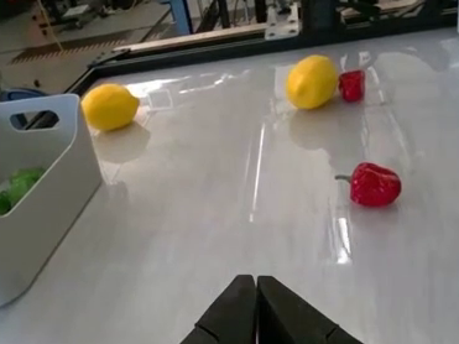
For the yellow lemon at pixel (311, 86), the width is 5.1 centimetres.
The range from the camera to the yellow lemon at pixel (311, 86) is 40.0 centimetres.
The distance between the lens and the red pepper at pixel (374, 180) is 28.0 centimetres.
